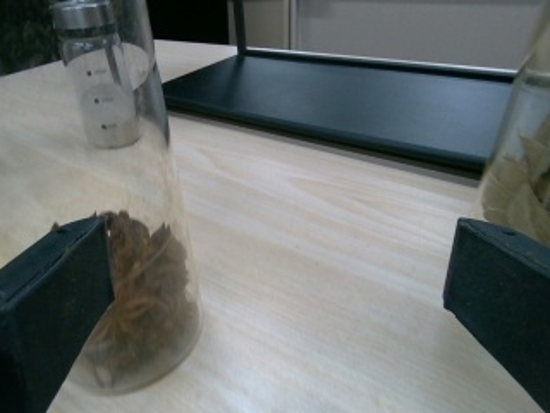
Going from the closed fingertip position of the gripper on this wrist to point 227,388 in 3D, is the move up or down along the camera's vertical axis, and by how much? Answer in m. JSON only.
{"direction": "down", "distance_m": 0.060}

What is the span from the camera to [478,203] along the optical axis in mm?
157

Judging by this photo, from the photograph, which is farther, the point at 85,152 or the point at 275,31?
the point at 275,31

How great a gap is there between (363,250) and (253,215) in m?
0.066

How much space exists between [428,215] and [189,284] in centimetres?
14.6

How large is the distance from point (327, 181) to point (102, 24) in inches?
7.47

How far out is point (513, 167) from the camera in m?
0.133

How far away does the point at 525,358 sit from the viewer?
0.247ft

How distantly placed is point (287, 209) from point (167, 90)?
0.249m

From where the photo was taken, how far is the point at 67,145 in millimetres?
87

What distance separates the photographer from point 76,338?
7.3cm

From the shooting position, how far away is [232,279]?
181mm

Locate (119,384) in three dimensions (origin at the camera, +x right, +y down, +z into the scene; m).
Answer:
(-0.056, 0.064, 0.129)

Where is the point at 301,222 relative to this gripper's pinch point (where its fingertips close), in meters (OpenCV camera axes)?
(0.016, 0.003, 0.104)

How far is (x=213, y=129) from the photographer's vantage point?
331mm

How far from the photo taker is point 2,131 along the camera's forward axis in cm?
7.7

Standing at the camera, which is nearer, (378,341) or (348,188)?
(378,341)

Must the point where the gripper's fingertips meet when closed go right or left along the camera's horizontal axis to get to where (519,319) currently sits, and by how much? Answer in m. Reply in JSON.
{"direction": "right", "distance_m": 0.048}

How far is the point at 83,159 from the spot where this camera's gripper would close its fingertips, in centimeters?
5.6

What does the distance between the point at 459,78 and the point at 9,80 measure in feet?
1.361

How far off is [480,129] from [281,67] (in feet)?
0.814

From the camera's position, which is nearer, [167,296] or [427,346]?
[167,296]

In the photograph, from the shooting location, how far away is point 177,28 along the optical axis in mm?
1444

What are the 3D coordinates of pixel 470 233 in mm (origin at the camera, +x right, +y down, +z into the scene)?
(44, 6, 89)

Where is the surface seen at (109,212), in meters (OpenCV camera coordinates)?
(-0.046, 0.002, 0.100)

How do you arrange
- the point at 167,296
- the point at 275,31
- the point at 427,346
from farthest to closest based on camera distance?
the point at 275,31 → the point at 427,346 → the point at 167,296

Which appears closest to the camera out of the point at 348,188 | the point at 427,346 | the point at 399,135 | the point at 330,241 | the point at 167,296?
the point at 167,296
